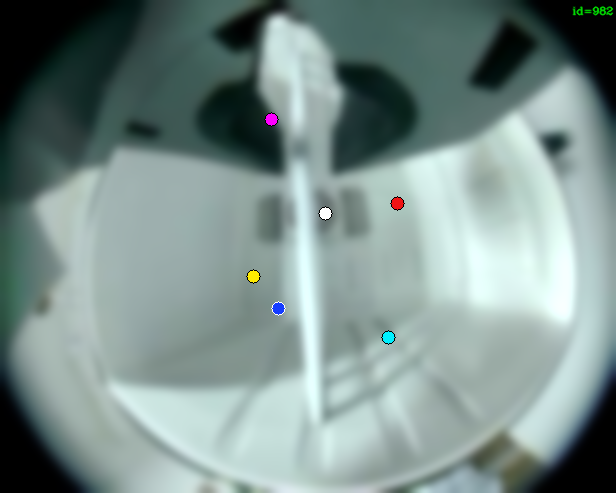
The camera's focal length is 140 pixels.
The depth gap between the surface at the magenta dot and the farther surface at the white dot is 157 mm.
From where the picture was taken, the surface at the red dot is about 231 mm away.
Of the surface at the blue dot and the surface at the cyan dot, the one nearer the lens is the surface at the cyan dot.
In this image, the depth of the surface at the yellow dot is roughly 237 mm.
